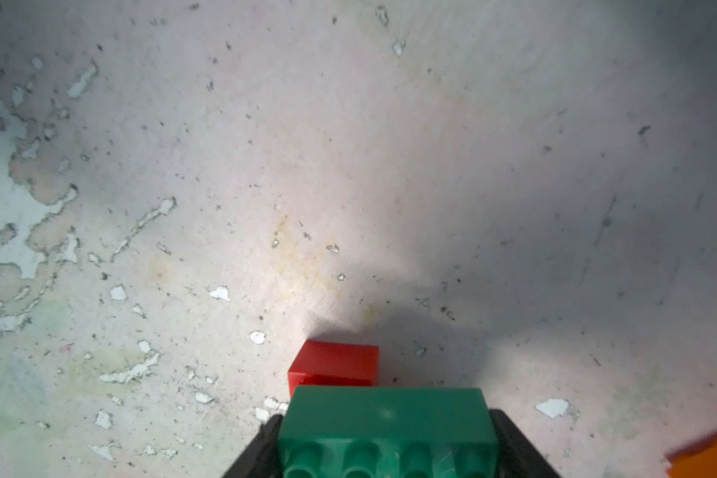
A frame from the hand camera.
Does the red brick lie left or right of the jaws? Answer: left
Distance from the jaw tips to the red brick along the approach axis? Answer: 1.9 cm
